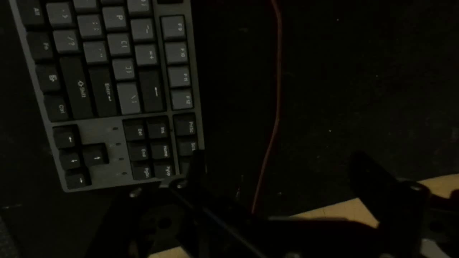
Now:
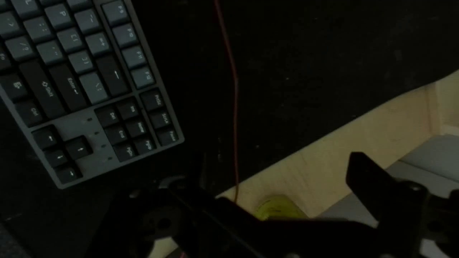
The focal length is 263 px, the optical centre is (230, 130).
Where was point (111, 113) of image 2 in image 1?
[139, 129]
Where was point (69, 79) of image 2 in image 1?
[107, 84]
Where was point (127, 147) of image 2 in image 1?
[145, 168]
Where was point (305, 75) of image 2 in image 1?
[350, 131]
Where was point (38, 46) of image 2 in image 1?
[84, 44]
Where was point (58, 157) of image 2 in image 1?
[73, 160]
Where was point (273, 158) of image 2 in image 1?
[292, 210]
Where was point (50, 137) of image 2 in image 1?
[70, 138]
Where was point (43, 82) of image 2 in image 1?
[80, 81]
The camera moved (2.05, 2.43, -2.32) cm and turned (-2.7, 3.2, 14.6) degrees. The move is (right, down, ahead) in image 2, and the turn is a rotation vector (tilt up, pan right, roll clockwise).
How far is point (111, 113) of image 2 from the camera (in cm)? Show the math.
Match in image 1: (139, 129)
Lens distortion: small
With the camera's turn undone = (139, 129) rotated by (2.7, -3.2, -14.6) degrees = (124, 142)
Disparity in y = 142 - 113 = 29 px
Pixels from centre = 142 - 130 = 12 px
Depth = (focal length * move down - pixels from centre * move ahead) / disparity = (263 * 2.43 - 12 * (-2.32)) / 29 = (639.09 - (-27.84)) / 29 = 666.93 / 29 = 23.0 cm
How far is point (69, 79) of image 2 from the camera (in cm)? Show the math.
Match in image 1: (107, 84)
Lens distortion: small
With the camera's turn undone = (107, 84) rotated by (2.7, -3.2, -14.6) degrees = (78, 105)
Disparity in y = 105 - 79 = 26 px
Pixels from centre = 105 - 130 = -25 px
Depth = (focal length * move down - pixels from centre * move ahead) / disparity = (263 * 2.43 - (-25) * (-2.32)) / 26 = (639.09 - 58) / 26 = 581.09 / 26 = 22.3 cm
